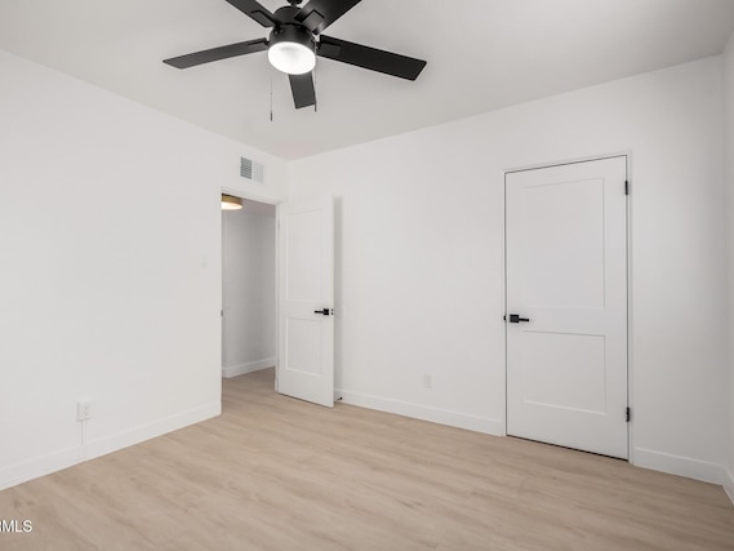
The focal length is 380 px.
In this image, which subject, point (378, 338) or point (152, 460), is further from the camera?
point (378, 338)

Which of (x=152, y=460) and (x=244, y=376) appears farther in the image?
(x=244, y=376)

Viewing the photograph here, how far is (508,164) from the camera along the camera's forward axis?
3.23 metres

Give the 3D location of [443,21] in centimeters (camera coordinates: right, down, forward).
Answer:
(41, -140, 211)

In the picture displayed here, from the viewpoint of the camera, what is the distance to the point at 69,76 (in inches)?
102

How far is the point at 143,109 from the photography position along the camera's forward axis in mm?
3054

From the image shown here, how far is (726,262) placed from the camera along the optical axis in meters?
2.47

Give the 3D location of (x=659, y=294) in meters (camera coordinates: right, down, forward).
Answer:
(1.98, 0.13, 2.66)

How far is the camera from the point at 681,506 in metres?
2.24

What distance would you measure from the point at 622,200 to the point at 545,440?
75.1 inches

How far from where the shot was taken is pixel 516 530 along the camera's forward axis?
1.99 metres

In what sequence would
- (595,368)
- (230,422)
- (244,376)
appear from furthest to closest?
(244,376) > (230,422) > (595,368)

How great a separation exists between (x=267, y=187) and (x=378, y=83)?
1959 millimetres

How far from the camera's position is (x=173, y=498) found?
2.20 meters

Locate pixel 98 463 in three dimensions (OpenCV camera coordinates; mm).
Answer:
(-1879, 1317, 2600)

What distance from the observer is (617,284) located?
2822 mm

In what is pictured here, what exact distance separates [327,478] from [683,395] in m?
2.41

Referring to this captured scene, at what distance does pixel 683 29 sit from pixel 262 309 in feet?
17.2

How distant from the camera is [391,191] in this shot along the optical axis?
382 cm

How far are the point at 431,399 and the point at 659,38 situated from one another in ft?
10.0

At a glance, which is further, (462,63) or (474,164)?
(474,164)

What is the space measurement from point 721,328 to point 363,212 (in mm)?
2913

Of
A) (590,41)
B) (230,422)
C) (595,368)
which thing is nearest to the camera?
(590,41)
